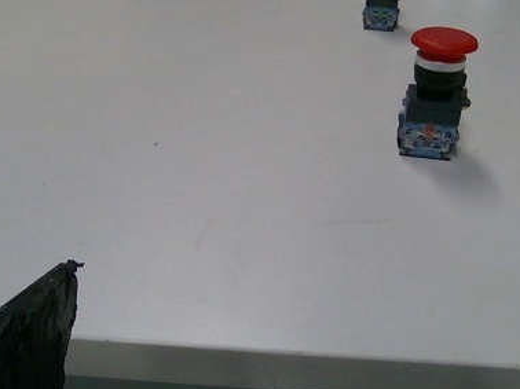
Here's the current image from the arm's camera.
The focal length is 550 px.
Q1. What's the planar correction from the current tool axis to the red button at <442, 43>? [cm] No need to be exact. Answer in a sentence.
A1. In the gripper's own frame, pointing the fingers straight at the red button at <442, 43> calls for a shift of 10cm right and 3cm down.

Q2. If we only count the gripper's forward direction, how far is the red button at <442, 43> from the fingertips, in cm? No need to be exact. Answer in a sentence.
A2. To be level with the red button at <442, 43>, the gripper must still advance 23cm.

